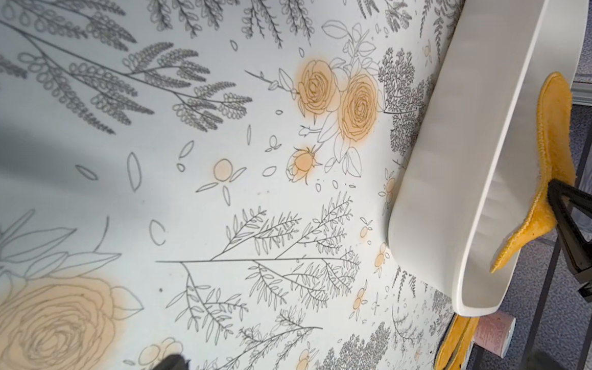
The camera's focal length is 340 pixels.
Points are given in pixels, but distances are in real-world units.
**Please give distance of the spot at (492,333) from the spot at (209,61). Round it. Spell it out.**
sixty-nine centimetres

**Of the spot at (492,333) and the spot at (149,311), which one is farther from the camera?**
the spot at (492,333)

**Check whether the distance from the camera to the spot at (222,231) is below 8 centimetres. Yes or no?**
no

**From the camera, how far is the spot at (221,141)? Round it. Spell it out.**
fifteen centimetres

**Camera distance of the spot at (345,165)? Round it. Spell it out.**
twenty-two centimetres

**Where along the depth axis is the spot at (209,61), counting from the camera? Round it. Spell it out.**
fourteen centimetres

